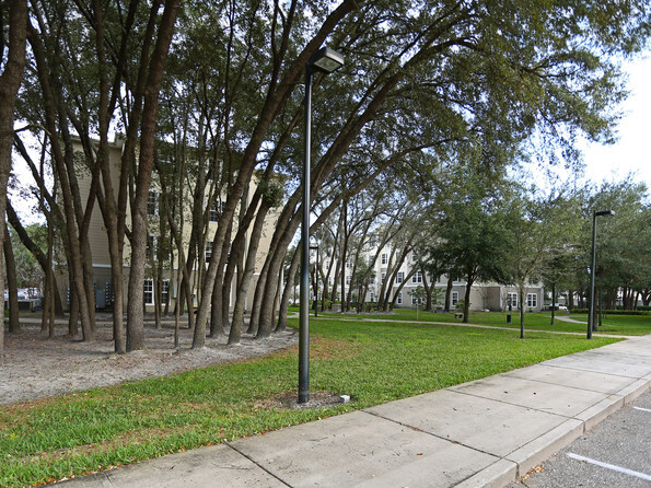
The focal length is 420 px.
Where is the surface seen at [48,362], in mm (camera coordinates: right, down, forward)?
(-5989, 2569, 9071)

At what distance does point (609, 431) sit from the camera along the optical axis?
542 centimetres

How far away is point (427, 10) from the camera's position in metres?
9.71

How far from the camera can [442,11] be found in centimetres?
965

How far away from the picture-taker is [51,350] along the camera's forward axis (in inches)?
426

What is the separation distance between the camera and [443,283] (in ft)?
188

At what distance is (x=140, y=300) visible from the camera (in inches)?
391

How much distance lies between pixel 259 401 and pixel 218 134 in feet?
30.6

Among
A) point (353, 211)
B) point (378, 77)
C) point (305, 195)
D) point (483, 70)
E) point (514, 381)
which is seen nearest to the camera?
point (305, 195)

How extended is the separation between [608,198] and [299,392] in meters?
21.6

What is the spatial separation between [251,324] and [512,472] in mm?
12177

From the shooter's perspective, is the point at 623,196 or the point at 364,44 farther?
the point at 623,196

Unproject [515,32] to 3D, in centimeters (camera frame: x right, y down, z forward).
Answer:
(389, -432, 848)

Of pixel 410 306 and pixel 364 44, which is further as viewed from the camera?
pixel 410 306

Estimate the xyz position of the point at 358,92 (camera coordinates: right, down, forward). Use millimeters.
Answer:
(1123, -5167, 14207)

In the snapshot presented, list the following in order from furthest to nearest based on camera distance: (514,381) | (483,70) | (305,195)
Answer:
(483,70) → (514,381) → (305,195)

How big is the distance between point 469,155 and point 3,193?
11.5 meters

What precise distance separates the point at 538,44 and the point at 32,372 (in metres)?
12.4

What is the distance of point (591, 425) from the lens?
554 centimetres

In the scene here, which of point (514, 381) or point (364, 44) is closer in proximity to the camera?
point (514, 381)

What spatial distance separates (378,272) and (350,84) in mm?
52400

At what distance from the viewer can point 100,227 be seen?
1167 inches

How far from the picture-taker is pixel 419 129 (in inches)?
552
